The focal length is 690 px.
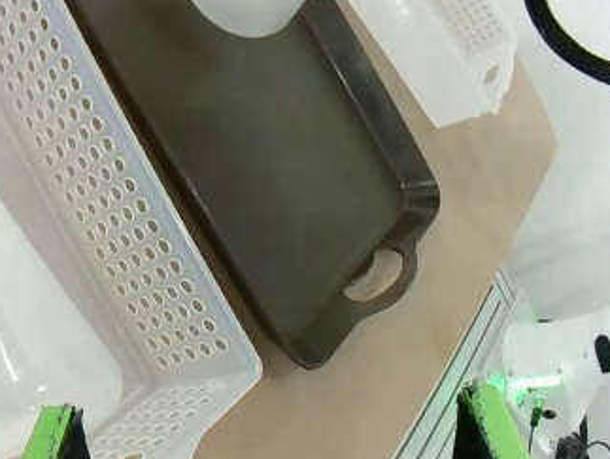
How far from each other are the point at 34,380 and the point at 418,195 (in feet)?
1.495

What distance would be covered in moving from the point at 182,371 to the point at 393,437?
241 millimetres

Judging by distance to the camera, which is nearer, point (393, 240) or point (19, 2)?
point (19, 2)

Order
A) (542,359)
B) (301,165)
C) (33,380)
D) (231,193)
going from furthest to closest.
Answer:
1. (542,359)
2. (301,165)
3. (231,193)
4. (33,380)

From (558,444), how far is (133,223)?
919mm

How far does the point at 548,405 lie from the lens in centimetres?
97.3

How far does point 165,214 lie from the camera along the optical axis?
33.3 centimetres

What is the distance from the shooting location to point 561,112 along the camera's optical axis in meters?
1.594

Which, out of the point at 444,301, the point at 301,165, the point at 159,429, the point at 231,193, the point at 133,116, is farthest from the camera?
the point at 444,301

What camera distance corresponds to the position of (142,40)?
453 mm

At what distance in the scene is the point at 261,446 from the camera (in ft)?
1.423

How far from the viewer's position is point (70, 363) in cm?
27.2

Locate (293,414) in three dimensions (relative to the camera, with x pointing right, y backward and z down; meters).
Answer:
(-0.007, -0.465, 0.129)

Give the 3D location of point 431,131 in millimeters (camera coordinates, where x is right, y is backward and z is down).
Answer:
(139, -735, -106)

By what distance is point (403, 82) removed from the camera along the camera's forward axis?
72.2 centimetres

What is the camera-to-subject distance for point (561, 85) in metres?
1.564

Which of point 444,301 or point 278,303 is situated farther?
point 444,301

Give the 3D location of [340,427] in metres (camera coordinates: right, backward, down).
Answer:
(0.028, -0.498, 0.148)

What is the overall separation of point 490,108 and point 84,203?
48.3 cm

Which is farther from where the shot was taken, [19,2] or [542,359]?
[542,359]

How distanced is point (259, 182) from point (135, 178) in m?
0.175

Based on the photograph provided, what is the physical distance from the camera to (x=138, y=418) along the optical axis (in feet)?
1.133

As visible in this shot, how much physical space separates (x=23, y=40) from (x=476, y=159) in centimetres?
59.2
